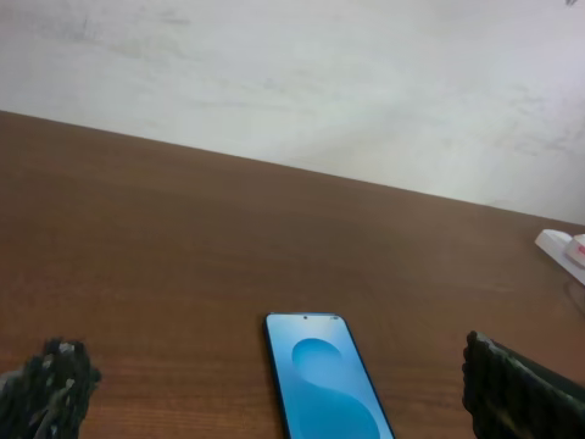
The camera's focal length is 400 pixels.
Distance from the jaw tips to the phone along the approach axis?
around 12.3 cm
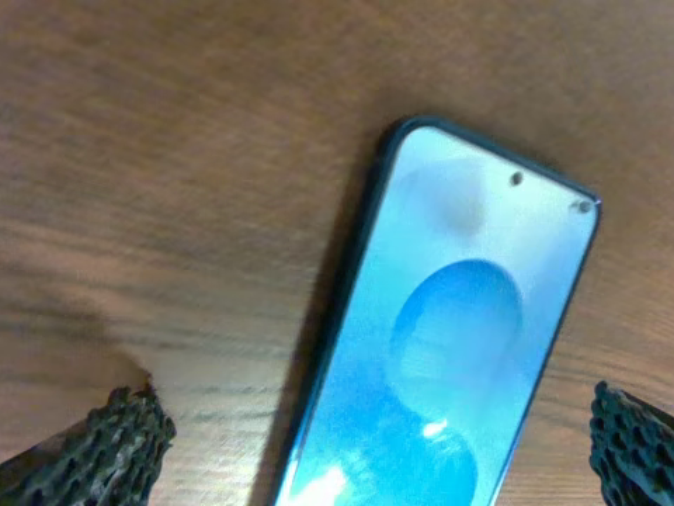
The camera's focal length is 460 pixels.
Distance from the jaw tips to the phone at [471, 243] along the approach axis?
around 3.0 cm
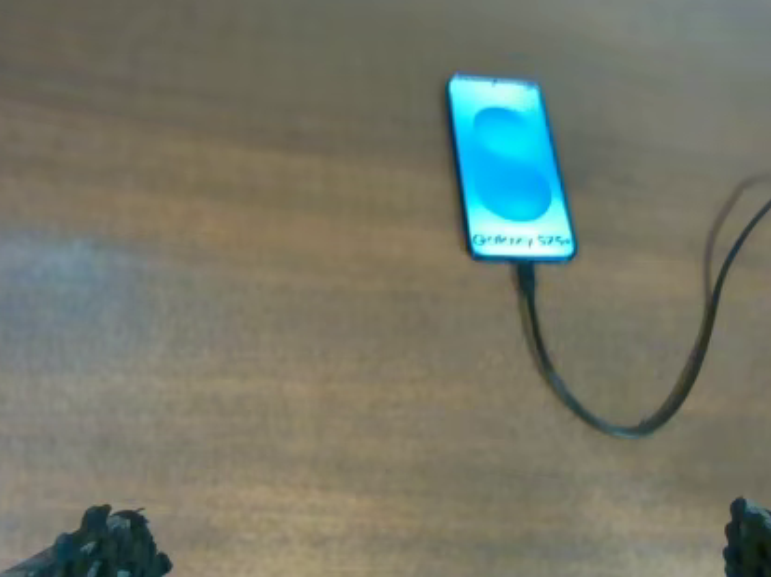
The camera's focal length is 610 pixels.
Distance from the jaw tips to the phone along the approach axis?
around 35.8 cm
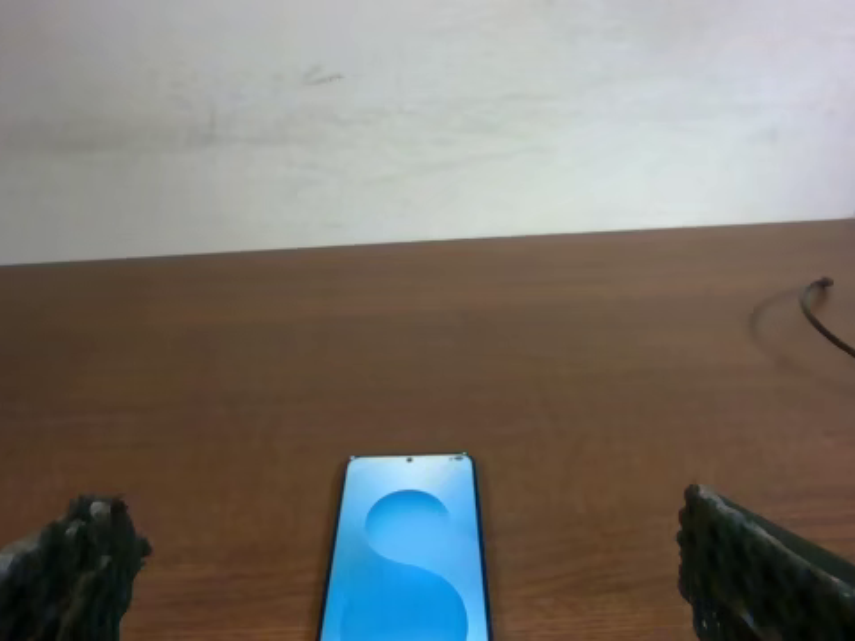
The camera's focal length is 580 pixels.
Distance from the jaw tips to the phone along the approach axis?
around 11.7 cm
